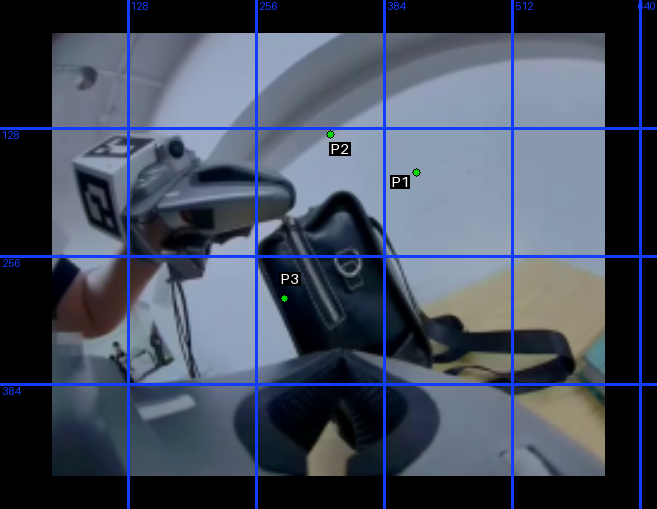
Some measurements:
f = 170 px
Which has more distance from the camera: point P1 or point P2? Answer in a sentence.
Point P2 is more distant.
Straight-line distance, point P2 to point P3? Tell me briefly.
Around 518 mm, point to point.
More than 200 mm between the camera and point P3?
No.
